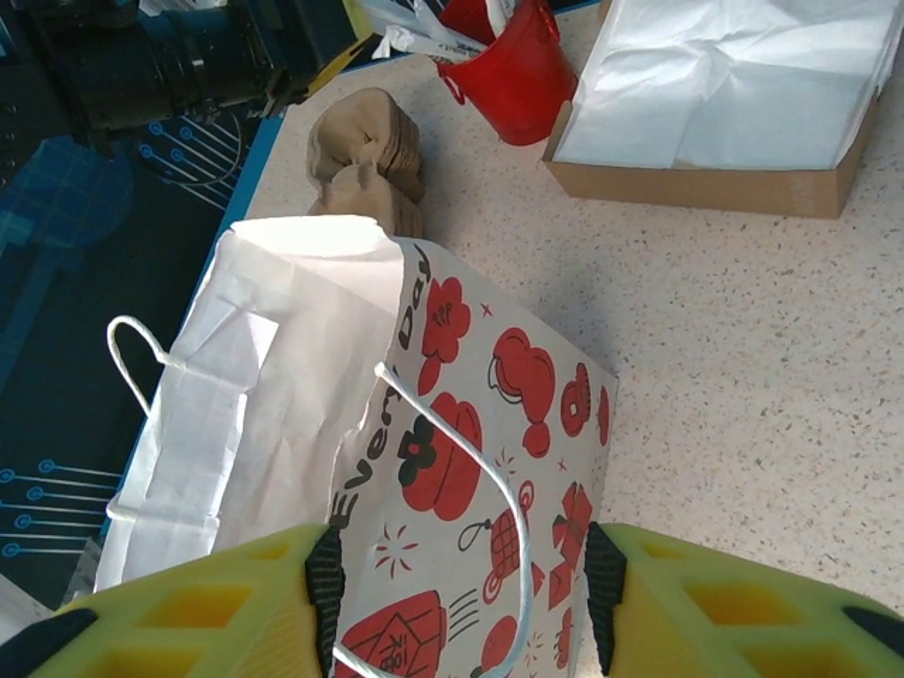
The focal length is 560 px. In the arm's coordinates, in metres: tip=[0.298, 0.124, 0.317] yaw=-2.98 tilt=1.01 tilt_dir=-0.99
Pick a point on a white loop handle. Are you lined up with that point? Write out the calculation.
White loop handle: at (161, 356)
Spot straight below the gripper: (742, 579)
Offset right in the picture ≈ -0.199 m
Offset up in the picture ≈ 0.098 m
Picture right, in the arm's axes = (cos(yaw), sin(yaw)) = (cos(-2.98), sin(-2.98)) = (-0.987, -0.161)
Picture up, in the arm's axes = (-sin(yaw), cos(yaw)) = (0.161, -0.987)
Move = offset right * picture right + offset up * picture up = -0.199 * (-0.987, -0.161) + 0.098 * (0.161, -0.987) = (0.212, -0.065) m
Goal = tip + move = (0.298, 0.124) + (0.212, -0.065) = (0.510, 0.059) m
Distance to move = sqrt(0.212^2 + (-0.065)^2) = 0.222 m
Lined up (within 0.02 m)? 0.222 >= 0.02, so no
